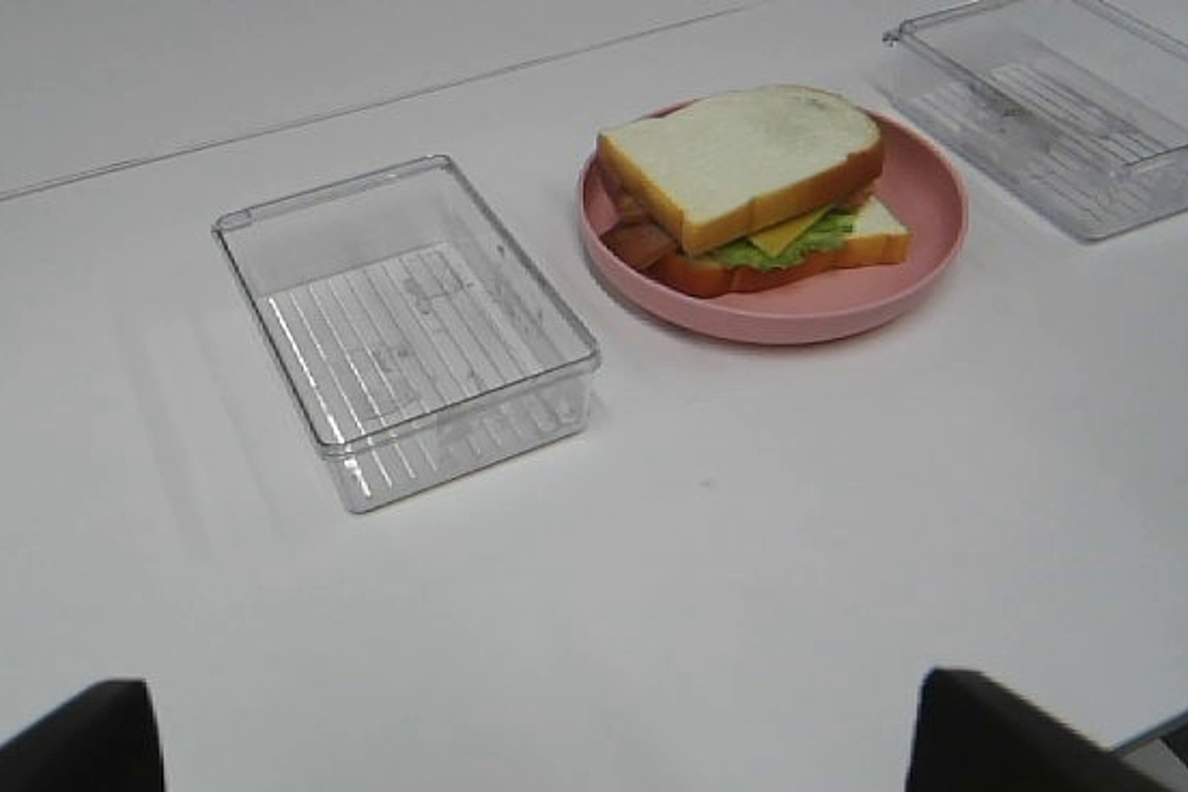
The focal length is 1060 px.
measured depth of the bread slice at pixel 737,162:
0.554 metres.
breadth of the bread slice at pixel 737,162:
0.135 metres.
